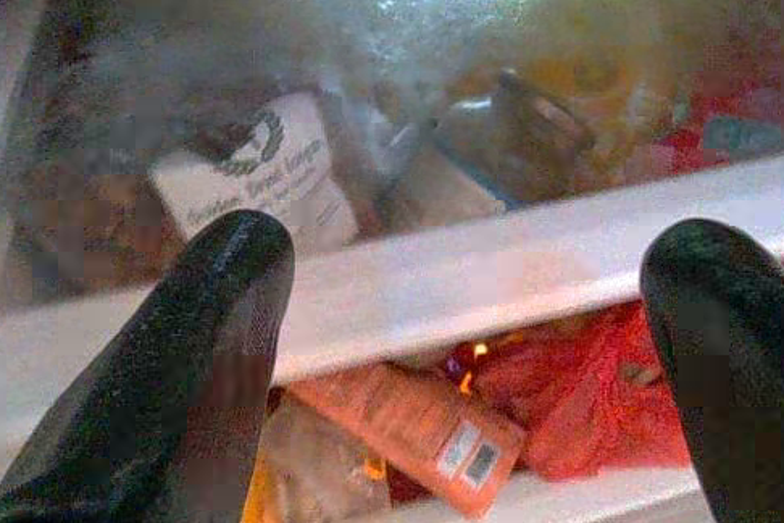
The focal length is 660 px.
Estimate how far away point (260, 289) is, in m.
0.085
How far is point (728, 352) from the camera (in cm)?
7.8
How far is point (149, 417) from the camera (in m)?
0.060
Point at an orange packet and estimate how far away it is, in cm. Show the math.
Location: (460, 447)
Edge pixels: (382, 455), (438, 376)
Apparent span = √((438 - 382)² + (455 - 376)²) = 97 px
Physical span ≈ 4.6 cm
Depth = focal length · physical span / apparent span = 660 · 4.6 / 97 = 31.3 cm
